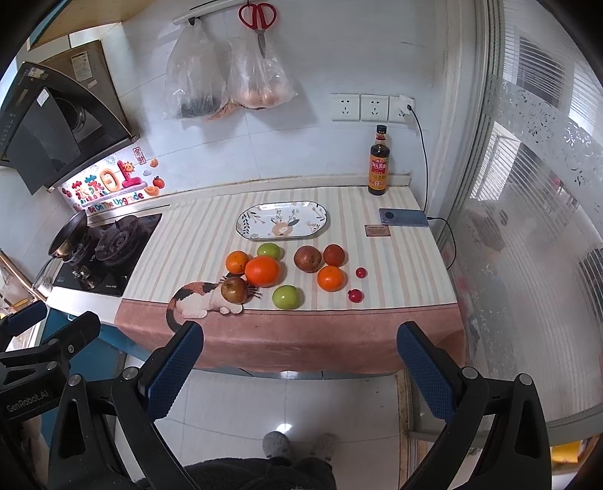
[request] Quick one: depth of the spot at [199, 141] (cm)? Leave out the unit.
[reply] 67.9
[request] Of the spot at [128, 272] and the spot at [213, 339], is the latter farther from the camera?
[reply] No
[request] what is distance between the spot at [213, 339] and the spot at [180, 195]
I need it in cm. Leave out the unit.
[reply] 64.2
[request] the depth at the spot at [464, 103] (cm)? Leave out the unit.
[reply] 39.7
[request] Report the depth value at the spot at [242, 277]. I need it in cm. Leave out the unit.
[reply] 60.2
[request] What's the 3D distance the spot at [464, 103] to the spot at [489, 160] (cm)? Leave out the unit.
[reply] 16.6
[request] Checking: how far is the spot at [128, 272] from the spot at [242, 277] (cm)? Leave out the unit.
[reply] 46.1
